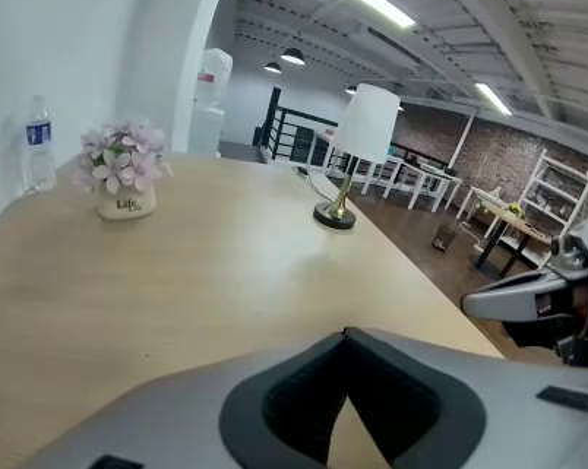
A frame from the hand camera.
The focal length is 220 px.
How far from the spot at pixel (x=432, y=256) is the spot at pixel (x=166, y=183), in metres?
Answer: 2.546 metres.
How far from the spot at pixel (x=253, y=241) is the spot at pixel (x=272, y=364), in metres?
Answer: 0.389 metres.
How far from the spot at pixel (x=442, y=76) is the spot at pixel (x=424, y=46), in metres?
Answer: 1.251 metres.
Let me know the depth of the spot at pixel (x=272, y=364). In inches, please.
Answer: 3.1 inches.
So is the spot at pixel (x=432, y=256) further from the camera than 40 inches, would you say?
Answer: Yes.
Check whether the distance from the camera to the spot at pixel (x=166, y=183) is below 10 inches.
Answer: No.
